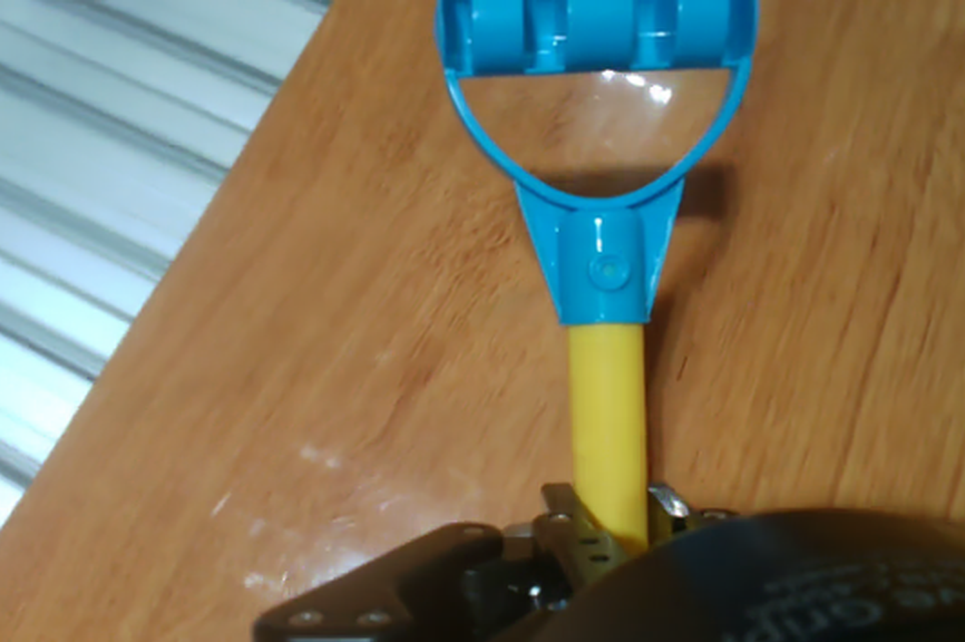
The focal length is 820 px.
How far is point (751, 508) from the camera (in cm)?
28.2
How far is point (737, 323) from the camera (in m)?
0.300
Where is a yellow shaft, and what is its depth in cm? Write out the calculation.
Pixel: (606, 363)
Edges: (573, 441), (644, 438)
Apparent size = √((644 − 573)² + (441 − 438)²) = 71 px
True size ≈ 1.5 cm
Depth = focal length × true size ÷ apparent size = 820 × 1.5 ÷ 71 = 17.3 cm
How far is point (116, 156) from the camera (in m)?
0.336
